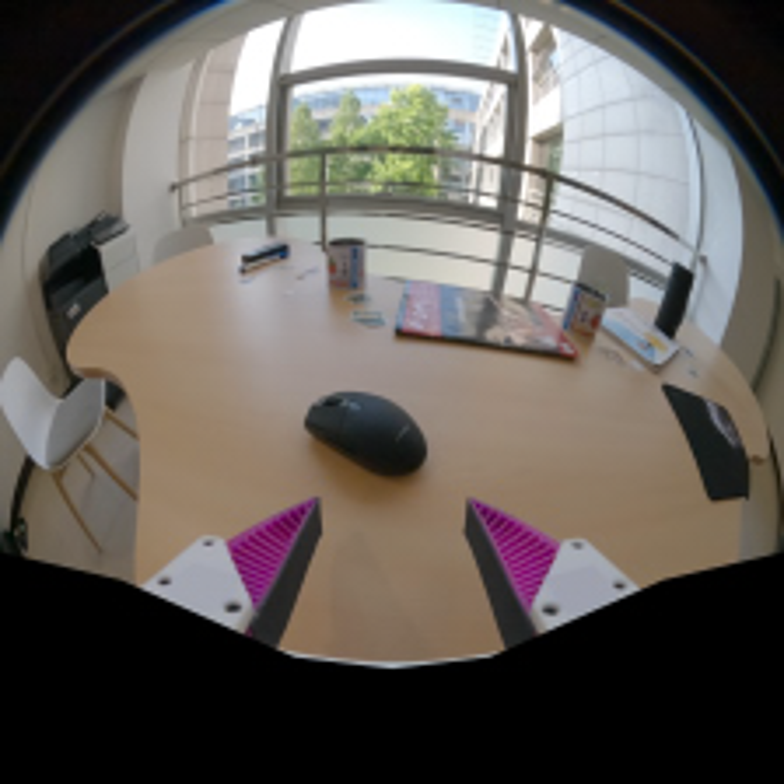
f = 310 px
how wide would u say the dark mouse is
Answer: I'd say 55 mm.
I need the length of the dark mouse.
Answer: Maybe 101 mm.
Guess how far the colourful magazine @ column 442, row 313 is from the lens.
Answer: 461 mm, roughly.
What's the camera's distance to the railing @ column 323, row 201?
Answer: I'd estimate 1547 mm.
